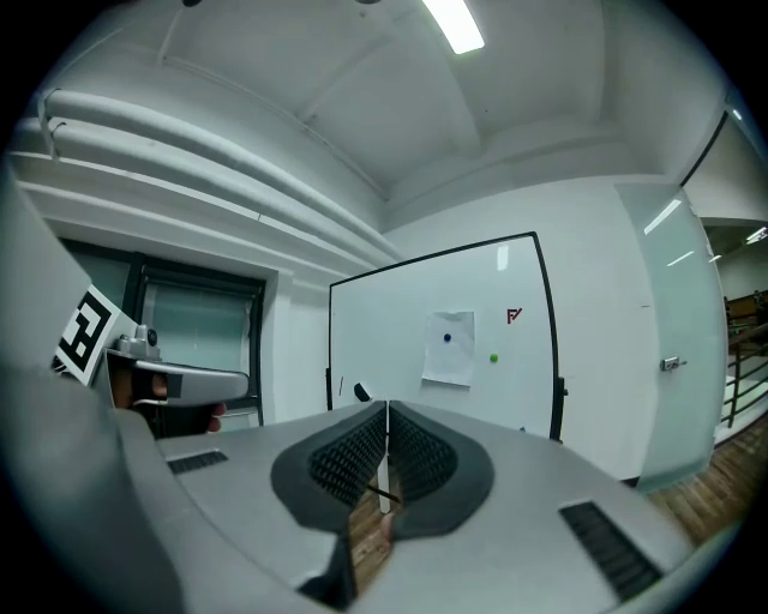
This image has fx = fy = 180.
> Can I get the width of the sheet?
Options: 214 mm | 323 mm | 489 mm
214 mm
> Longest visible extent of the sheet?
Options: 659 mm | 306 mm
306 mm
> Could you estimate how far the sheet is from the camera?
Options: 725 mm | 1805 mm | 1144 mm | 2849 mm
725 mm
